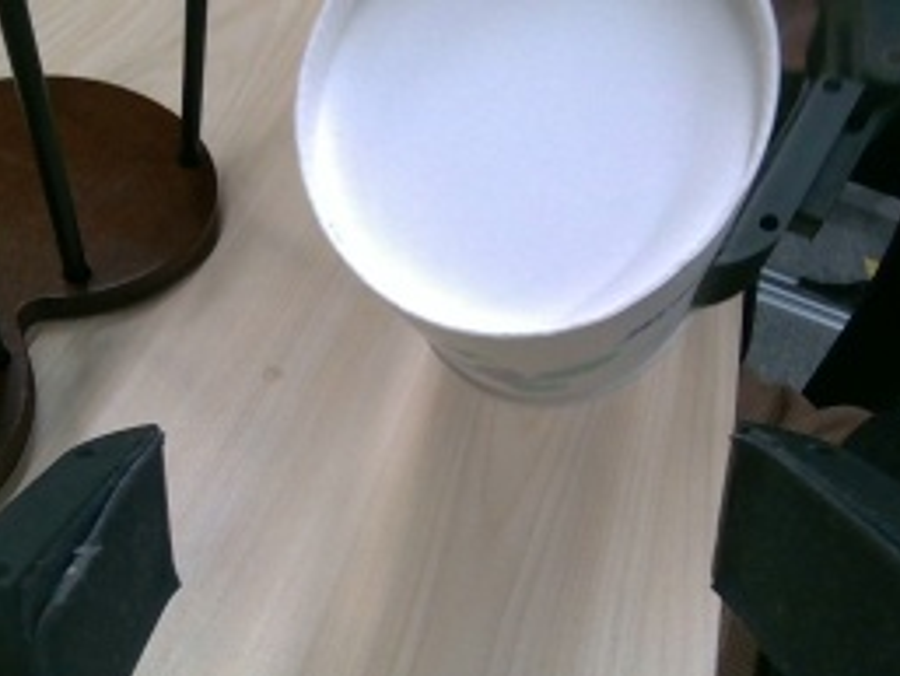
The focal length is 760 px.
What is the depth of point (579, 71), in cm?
8.6
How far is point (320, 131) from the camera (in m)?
0.095
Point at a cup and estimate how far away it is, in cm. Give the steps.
Position in the image: (534, 134)
Endpoints: (313, 201), (740, 201)
Apparent size = 740 - 313 = 427 px
True size ≈ 4.9 cm
Distance from the camera = focal length · true size / apparent size = 760 · 4.9 / 427 = 8.7 cm
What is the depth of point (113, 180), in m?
0.254
